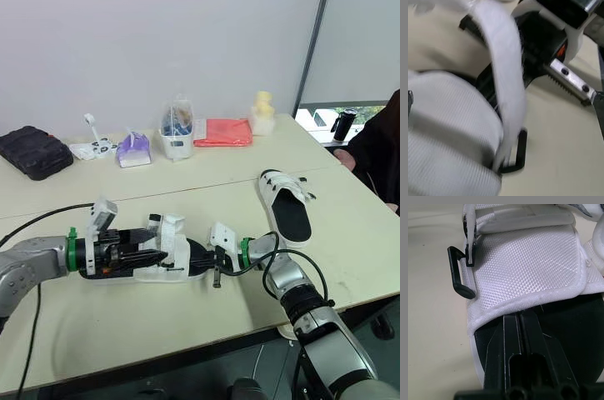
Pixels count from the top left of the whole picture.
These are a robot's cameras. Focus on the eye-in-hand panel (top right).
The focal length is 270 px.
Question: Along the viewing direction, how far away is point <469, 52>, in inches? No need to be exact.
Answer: Somewhere near 10 in.

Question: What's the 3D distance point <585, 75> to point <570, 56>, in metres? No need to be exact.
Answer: 0.13 m or so.

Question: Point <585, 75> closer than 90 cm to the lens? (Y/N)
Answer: Y.

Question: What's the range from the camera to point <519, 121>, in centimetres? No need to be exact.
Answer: That's 14 cm.

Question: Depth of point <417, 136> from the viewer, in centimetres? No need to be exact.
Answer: It's 11 cm away.

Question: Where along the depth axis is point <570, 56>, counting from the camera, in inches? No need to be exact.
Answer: Looks like 9 in.

